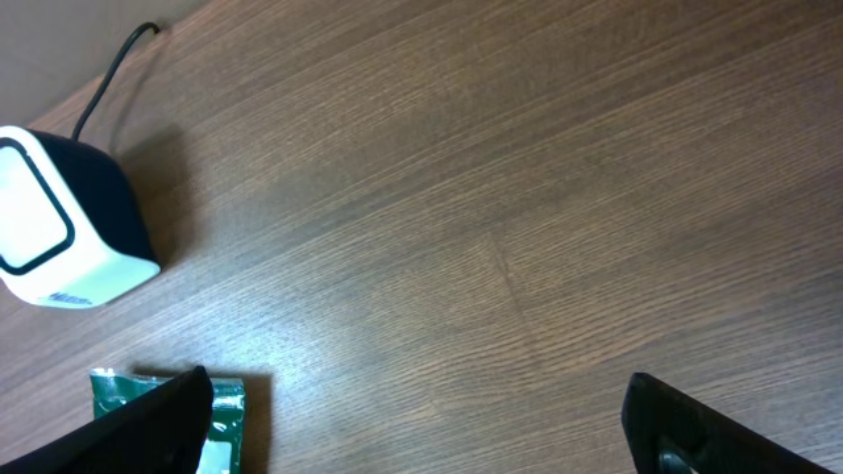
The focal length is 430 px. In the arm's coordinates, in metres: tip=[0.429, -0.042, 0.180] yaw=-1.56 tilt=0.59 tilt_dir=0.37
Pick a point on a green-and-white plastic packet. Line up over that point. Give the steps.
Green-and-white plastic packet: at (119, 387)
Going straight down, the gripper lands at: (486, 324)
Offset right in the picture ~ -0.279 m
Offset up in the picture ~ -0.055 m
Picture right, in the arm's axes = (cos(yaw), sin(yaw)) = (cos(-1.56), sin(-1.56)) = (0.011, -1.000)
Picture up, in the arm's axes = (-sin(yaw), cos(yaw)) = (1.000, 0.011)
Move = offset right * picture right + offset up * picture up = -0.279 * (0.011, -1.000) + (-0.055) * (1.000, 0.011) = (-0.058, 0.278) m
New position = tip + move = (0.429, -0.042) + (-0.058, 0.278) = (0.371, 0.236) m
Distance to move = sqrt((-0.058)**2 + 0.278**2) = 0.284 m
Lined up already (within 0.02 m)? 0.284 >= 0.02, so no
